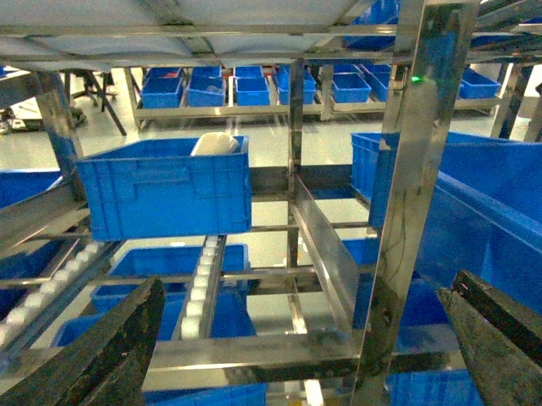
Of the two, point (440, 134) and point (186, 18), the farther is point (186, 18).
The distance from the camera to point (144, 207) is 643 millimeters.
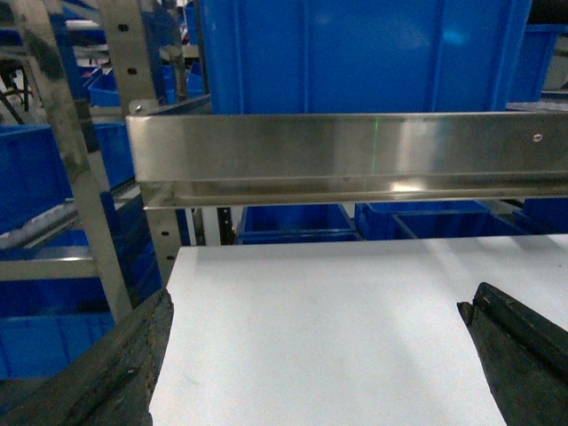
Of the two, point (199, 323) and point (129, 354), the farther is point (199, 323).
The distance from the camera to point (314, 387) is 309 millimeters.
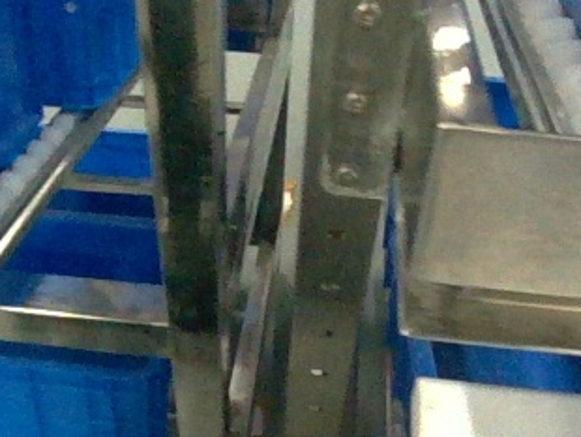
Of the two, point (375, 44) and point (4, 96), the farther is point (4, 96).
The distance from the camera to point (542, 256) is 292 millimeters.
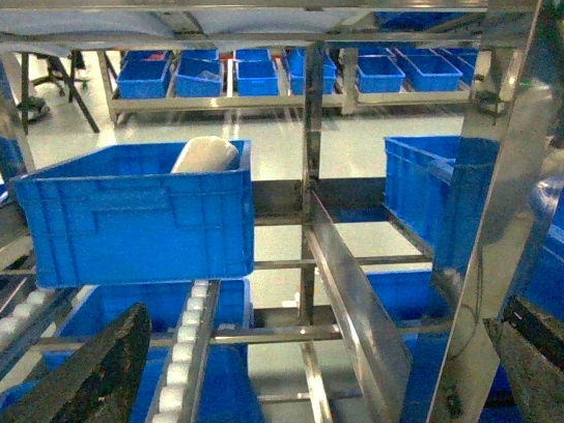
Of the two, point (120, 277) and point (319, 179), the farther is point (319, 179).
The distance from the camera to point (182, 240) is 592 millimeters.
